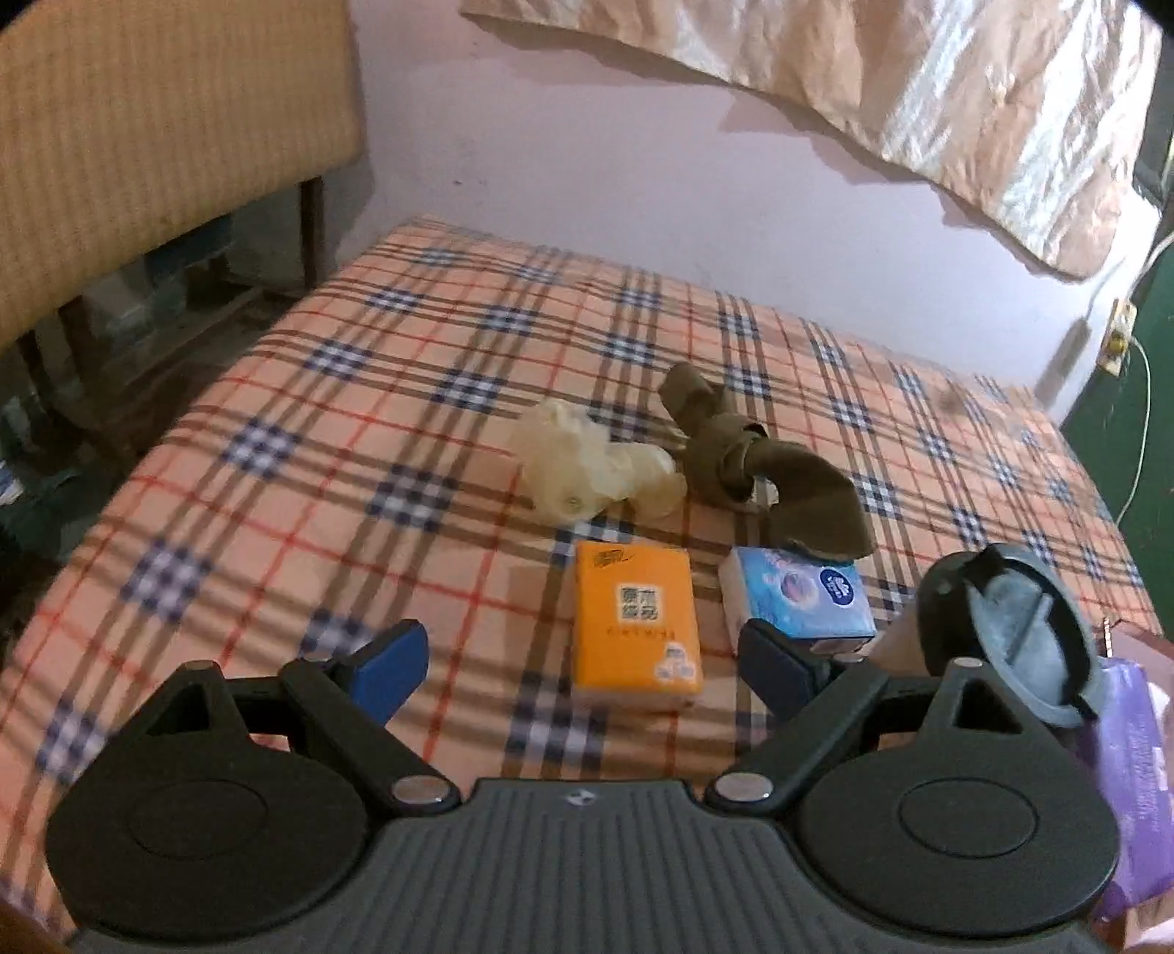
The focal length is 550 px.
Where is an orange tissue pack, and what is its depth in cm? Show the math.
Position in the image: (635, 624)
Edges: (575, 621), (697, 625)
Apparent span = sqrt((697 - 575)**2 + (625 - 621)**2) = 122 px
Real span ~ 5.4 cm
Distance = focal length * real span / apparent span = 550 * 5.4 / 122 = 24.3 cm
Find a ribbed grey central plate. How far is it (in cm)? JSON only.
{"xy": [588, 845], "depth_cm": 5.2}
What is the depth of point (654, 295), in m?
0.50
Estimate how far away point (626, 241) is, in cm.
92.9
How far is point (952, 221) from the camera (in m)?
0.75
